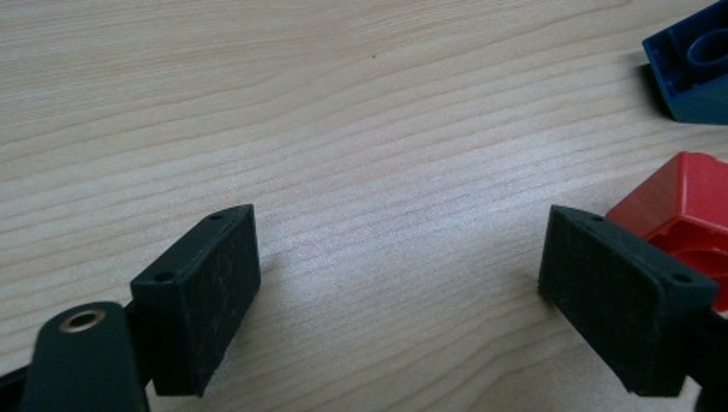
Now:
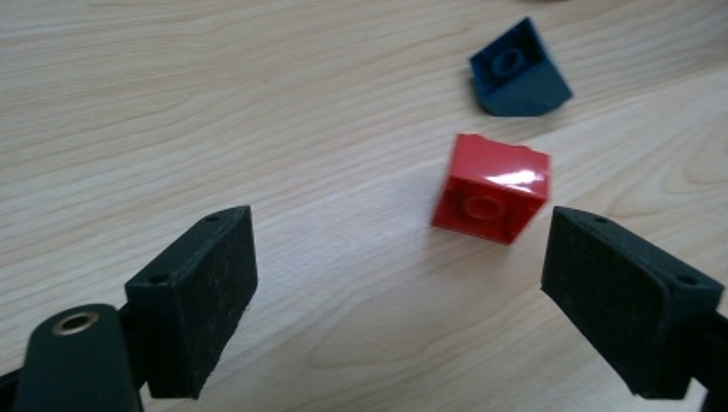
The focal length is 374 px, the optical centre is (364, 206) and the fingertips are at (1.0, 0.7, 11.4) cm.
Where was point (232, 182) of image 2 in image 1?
[333, 184]
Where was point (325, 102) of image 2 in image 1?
[448, 87]
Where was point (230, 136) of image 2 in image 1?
[331, 123]
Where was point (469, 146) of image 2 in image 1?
[702, 174]
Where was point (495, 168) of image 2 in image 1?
out of view
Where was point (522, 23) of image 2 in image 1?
out of view
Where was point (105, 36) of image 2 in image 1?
out of view
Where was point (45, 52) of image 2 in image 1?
[123, 8]
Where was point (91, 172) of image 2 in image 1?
[166, 156]
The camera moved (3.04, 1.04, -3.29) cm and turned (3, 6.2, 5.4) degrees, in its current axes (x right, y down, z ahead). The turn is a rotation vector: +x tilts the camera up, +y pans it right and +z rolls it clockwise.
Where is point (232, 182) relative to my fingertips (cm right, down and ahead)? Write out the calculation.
Same point in image 1: (333, 184)
Lens distortion: small
Without the rotation = (333, 184) rotated by (-3, -6.2, -5.4) degrees = (291, 208)
Disparity in x = 291 - 232 = 59 px
Pixels from centre = 291 - 364 = -73 px
Depth = (focal length · move right - pixels from centre · move ahead) / disparity = (374 · 3.04 - (-73) · (-3.29)) / 59 = (1136.96 - 240.17) / 59 = 896.79 / 59 = 15.2 cm
Right of the camera = (x - centre x) · depth / focal length = (232 - 364) · 15.2 / 374 = -5.4 cm
Down from the camera = (y - centre y) · depth / focal length = (182 - 206) · 15.2 / 374 = -1.0 cm
From the fingertips = (right, down, depth) - fingertips = (-5.4, -1.0, 15.2) - (1.0, 0.7, 11.4) = (-6.4, -1.7, 3.8) cm
Between the fingers? no
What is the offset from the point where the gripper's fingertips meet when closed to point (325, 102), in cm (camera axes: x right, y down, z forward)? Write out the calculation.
Same point in image 1: (448, 87)
Lens distortion: small
Without the rotation = (448, 87) rotated by (-3, -6.2, -5.4) degrees = (395, 105)
Disparity in x = 395 - 325 = 70 px
Pixels from centre = 395 - 364 = 31 px
Depth = (focal length · move right - pixels from centre · move ahead) / disparity = (374 · 3.04 - 31 · (-3.29)) / 70 = (1136.96 - (-101.99)) / 70 = 1238.95 / 70 = 17.7 cm
Right of the camera = (x - centre x) · depth / focal length = (325 - 364) · 17.7 / 374 = -1.8 cm
Down from the camera = (y - centre y) · depth / focal length = (102 - 206) · 17.7 / 374 = -4.9 cm
From the fingertips = (right, down, depth) - fingertips = (-1.8, -4.9, 17.7) - (1.0, 0.7, 11.4) = (-2.8, -5.6, 6.3) cm
Between the fingers? no
